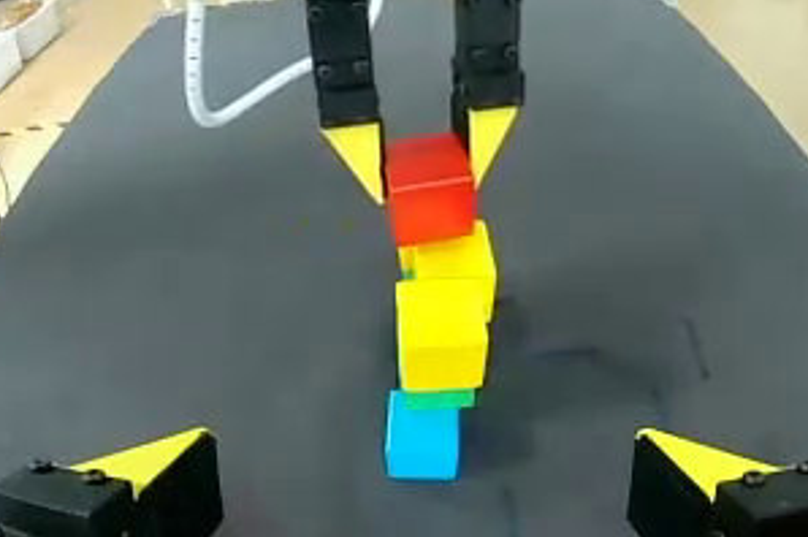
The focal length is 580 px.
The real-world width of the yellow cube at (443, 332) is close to three centimetres.
